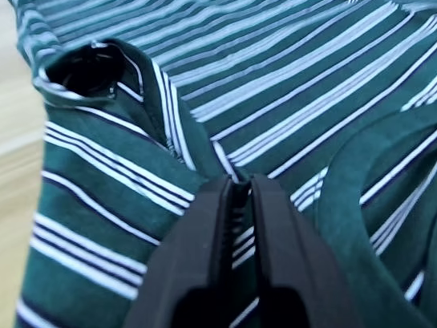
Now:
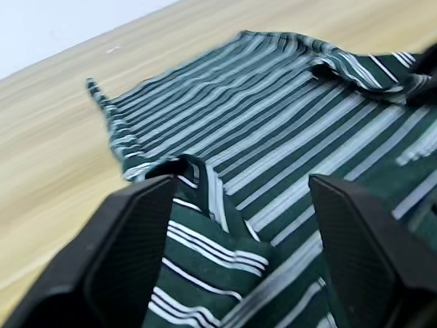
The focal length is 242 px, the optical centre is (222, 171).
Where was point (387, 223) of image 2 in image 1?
on the gripper
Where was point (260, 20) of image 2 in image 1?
out of view
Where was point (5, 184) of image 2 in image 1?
out of view
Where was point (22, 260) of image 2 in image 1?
out of view
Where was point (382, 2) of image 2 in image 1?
out of view
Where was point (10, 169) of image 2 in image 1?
out of view
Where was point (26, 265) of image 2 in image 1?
out of view
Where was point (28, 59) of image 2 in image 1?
out of view
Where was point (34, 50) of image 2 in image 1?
out of view
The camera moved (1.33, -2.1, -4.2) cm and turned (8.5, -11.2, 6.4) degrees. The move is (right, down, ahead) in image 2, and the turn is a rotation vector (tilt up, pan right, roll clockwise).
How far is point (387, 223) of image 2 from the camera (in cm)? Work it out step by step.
Same point in image 1: it moves with the camera, so can't triangulate
Depth by eye ≈ 6.1 cm
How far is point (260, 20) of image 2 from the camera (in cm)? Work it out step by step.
Same point in image 1: out of view, so can't triangulate
Depth by eye ≈ 39.7 cm
